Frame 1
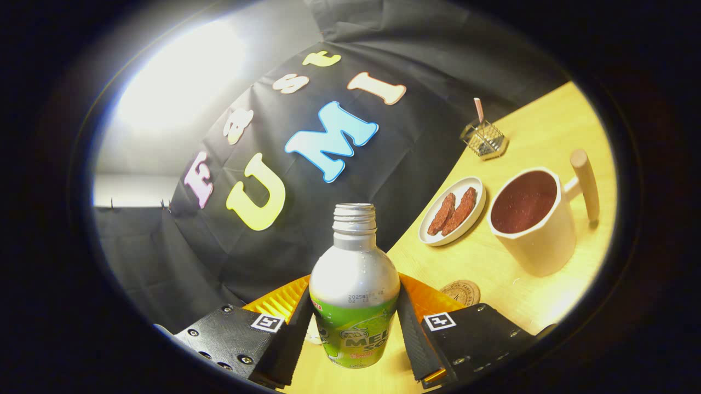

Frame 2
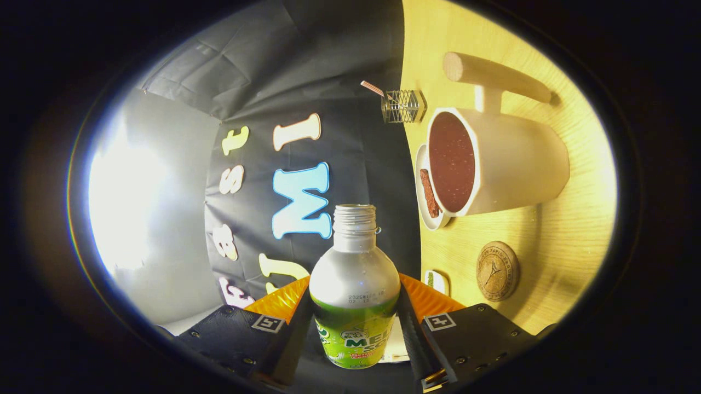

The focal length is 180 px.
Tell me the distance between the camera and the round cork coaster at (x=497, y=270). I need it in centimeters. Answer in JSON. {"value_cm": 14.0}
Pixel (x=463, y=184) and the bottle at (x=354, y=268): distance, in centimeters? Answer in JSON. {"value_cm": 9.3}
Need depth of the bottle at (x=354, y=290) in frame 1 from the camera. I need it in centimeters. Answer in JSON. {"value_cm": 9.1}
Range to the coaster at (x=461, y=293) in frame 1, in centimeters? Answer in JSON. {"value_cm": 16.7}
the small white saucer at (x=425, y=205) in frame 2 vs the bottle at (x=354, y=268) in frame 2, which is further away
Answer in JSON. {"value": "small white saucer"}
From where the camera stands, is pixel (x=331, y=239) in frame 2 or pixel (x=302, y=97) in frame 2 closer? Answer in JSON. {"value": "pixel (x=331, y=239) in frame 2"}
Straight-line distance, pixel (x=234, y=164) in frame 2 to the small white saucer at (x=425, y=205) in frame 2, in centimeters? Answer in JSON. {"value_cm": 102.9}
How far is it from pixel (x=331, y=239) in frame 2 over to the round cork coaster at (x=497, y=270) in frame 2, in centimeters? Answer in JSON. {"value_cm": 59.3}
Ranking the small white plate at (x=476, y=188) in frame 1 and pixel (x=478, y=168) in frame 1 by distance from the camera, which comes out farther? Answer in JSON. {"value": "pixel (x=478, y=168) in frame 1"}
